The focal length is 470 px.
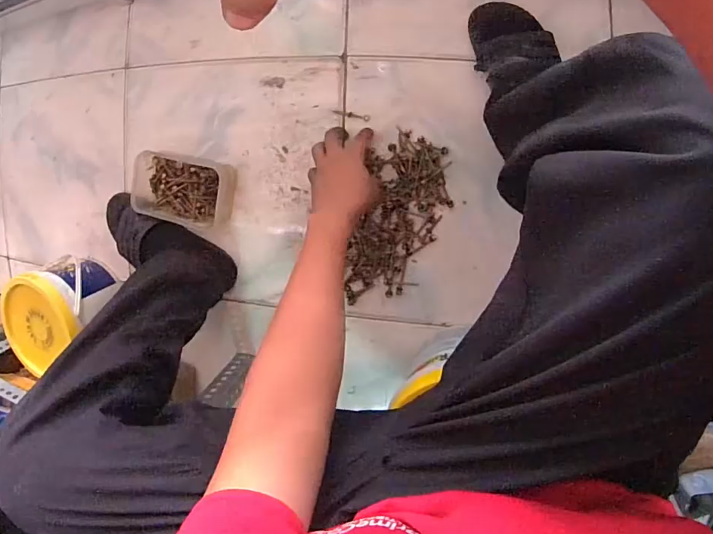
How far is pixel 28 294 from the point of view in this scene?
2.135 feet

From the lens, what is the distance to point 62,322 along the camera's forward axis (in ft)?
2.13

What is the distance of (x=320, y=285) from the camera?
18.53 inches

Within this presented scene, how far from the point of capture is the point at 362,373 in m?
0.77

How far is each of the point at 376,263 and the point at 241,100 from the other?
333 mm

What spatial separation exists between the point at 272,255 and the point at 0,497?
53.9 cm

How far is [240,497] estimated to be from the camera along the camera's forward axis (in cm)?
29.8

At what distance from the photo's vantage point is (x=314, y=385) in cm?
40.1

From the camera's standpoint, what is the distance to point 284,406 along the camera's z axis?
14.68 inches

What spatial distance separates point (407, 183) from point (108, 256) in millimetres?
568

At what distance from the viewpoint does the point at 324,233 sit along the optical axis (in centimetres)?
50.8

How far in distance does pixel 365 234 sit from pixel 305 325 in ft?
0.93

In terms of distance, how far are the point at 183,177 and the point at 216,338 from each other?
0.31 metres

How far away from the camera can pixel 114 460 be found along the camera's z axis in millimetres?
370

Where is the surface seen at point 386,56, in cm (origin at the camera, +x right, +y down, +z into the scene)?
(4.7, -30.6, 62.7)

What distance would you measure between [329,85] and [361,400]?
519mm

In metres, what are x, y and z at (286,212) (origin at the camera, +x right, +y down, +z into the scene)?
(-0.108, -0.084, 0.711)

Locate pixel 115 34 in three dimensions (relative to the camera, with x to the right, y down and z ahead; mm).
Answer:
(-447, -421, 692)
